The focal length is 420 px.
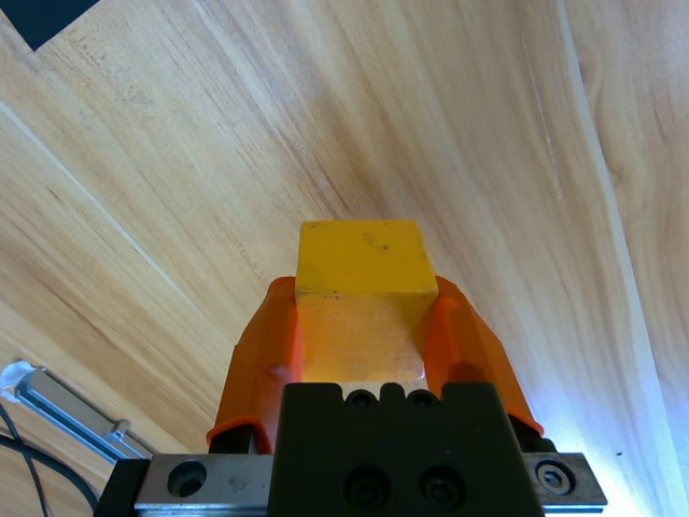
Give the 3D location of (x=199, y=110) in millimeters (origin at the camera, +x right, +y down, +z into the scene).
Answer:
(-62, -67, 180)

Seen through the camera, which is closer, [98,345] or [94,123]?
[94,123]

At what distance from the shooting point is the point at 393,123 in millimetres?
184

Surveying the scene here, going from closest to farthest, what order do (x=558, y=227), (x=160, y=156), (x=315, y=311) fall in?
(x=315, y=311)
(x=160, y=156)
(x=558, y=227)

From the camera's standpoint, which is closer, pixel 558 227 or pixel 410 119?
pixel 410 119

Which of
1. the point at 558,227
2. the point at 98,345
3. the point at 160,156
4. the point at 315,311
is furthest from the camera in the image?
the point at 98,345

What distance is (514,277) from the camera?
22.7 centimetres

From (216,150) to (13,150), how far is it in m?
0.09

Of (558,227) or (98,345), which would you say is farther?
(98,345)

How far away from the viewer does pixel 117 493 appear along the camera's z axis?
0.243ft

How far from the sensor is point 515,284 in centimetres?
23.0

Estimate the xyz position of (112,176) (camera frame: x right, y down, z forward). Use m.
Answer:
(-0.108, -0.043, 0.195)

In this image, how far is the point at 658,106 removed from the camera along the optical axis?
0.591 ft

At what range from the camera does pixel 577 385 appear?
27.3 centimetres

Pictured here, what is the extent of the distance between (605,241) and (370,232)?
0.486 feet

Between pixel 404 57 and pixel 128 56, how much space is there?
0.11m

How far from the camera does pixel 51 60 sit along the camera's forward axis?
0.17 meters

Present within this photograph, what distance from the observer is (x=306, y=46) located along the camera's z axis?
0.550ft

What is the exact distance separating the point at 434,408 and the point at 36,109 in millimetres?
204

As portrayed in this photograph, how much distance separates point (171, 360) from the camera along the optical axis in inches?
10.18

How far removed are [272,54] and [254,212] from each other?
7.2cm

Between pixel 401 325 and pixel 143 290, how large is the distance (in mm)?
163

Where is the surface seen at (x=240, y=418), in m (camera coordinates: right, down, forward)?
(-0.022, 0.032, 0.089)
